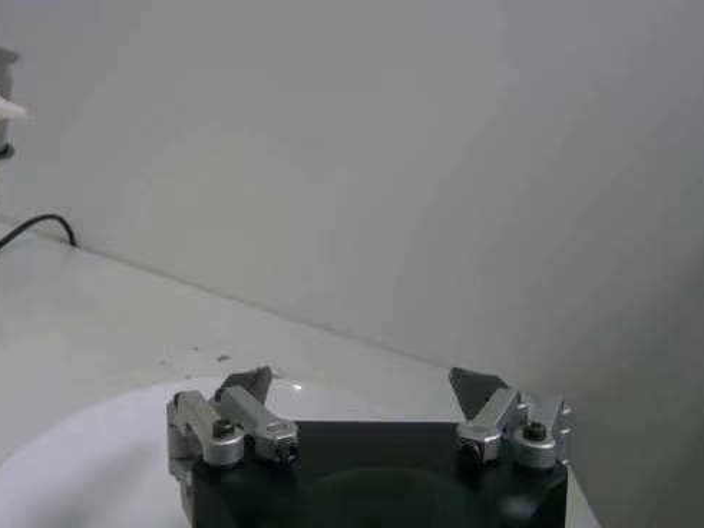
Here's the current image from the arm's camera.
Along the camera's viewing axis, point (277, 452) is 142 millimetres out.
Looking through the camera, the white plate at (65, 461) is about 246 millimetres away.
The picture puts point (483, 362) at a depth of 584 millimetres.
Point (288, 264) sits 592 millimetres from the camera.
Point (380, 145) lies at roughly 547 millimetres from the camera.
